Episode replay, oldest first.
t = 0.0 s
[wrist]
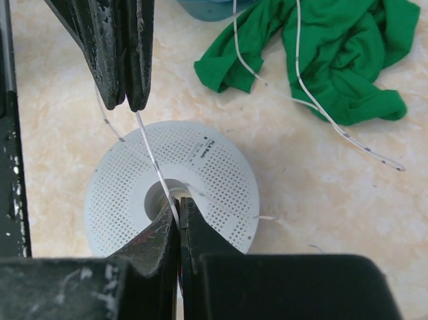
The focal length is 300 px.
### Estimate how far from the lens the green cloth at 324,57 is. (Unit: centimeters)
~40.4 cm

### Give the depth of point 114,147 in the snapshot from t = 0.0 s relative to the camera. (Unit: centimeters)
~35.2 cm

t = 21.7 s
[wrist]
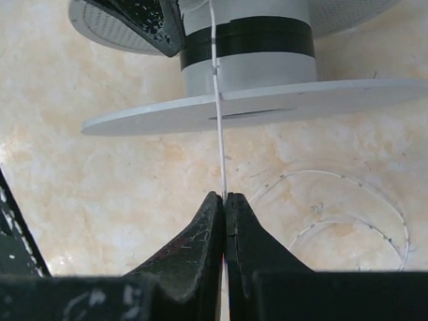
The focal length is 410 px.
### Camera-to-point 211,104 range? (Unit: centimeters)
~16.6 cm

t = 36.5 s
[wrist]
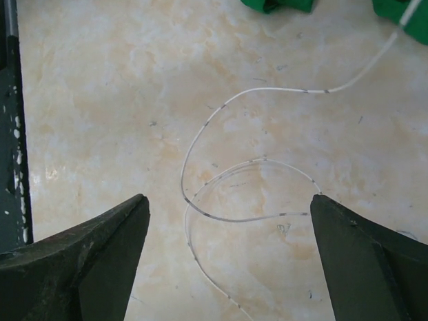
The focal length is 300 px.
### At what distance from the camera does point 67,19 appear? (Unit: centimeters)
~40.1 cm

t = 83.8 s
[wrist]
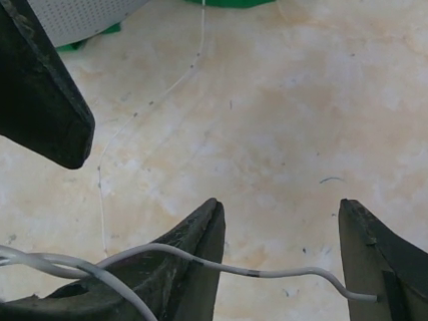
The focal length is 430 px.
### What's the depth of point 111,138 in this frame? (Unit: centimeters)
~38.2 cm

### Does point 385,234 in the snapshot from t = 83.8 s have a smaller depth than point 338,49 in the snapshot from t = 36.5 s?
Yes

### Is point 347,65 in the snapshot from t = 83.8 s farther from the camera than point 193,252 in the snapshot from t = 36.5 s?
Yes

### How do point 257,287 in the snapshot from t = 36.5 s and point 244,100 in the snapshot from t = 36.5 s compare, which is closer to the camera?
Point 257,287 in the snapshot from t = 36.5 s

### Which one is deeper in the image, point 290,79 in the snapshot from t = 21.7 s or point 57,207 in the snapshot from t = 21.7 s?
Point 57,207 in the snapshot from t = 21.7 s

